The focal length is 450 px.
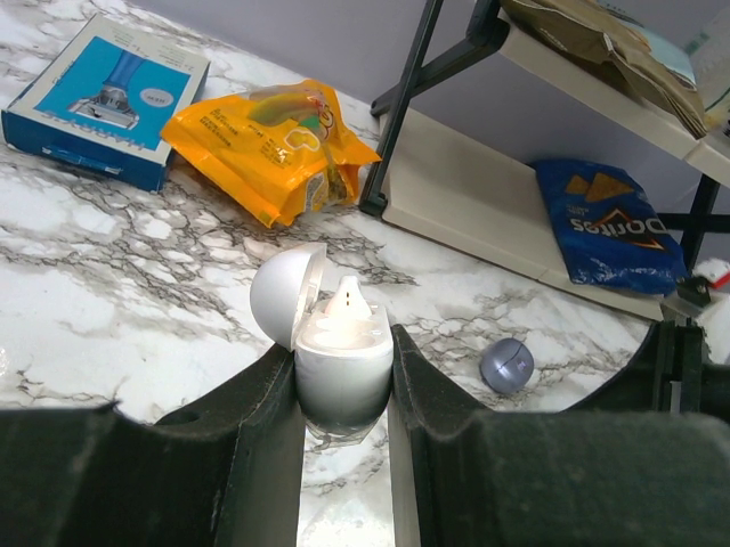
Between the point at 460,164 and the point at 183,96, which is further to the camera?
the point at 460,164

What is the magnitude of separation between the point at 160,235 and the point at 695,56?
596 mm

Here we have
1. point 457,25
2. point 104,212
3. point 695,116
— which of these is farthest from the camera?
point 457,25

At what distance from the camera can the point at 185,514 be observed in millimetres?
49

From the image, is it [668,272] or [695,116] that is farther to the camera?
[668,272]

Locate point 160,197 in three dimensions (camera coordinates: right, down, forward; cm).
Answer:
(-18.1, -7.1, 38.7)

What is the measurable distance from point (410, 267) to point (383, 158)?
12.2 cm

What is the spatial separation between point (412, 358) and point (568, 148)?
0.747m

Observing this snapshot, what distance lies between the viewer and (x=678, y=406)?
28.9 cm

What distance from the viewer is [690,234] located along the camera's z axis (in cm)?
66.4

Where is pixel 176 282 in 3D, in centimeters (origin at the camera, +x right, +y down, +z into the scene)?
(-14.9, 0.2, 34.7)

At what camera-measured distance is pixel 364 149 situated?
497mm

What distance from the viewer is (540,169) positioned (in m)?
0.735

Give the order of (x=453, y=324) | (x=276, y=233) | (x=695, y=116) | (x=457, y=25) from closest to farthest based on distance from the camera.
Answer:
1. (x=695, y=116)
2. (x=276, y=233)
3. (x=453, y=324)
4. (x=457, y=25)

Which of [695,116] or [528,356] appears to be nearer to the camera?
[695,116]

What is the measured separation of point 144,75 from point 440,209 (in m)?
0.340

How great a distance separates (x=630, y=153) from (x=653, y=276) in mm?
292

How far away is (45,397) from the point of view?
262 mm

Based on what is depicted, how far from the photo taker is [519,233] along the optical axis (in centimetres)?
59.0

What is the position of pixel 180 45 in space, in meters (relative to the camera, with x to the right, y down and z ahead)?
(-0.227, -0.283, 0.535)

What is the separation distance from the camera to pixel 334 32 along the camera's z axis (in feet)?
1.975

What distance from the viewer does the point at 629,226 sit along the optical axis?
636 mm

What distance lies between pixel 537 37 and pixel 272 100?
0.237 metres
